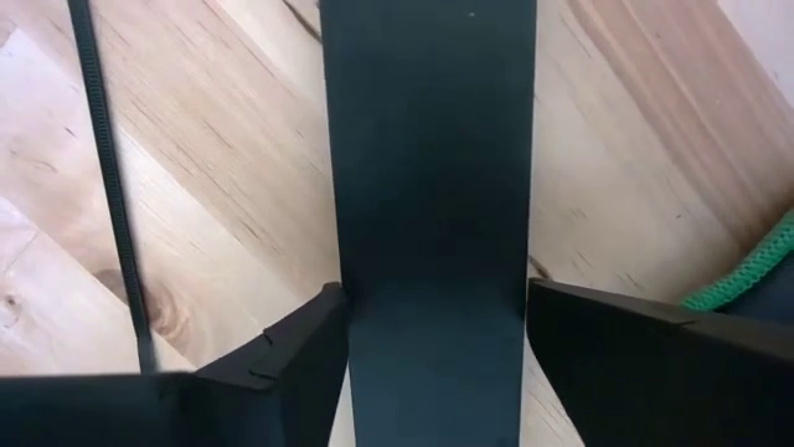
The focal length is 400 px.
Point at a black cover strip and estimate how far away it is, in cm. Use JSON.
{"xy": [431, 57], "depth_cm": 9.0}
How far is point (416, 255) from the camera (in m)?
0.101
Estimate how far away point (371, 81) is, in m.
0.092
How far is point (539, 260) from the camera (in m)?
0.114
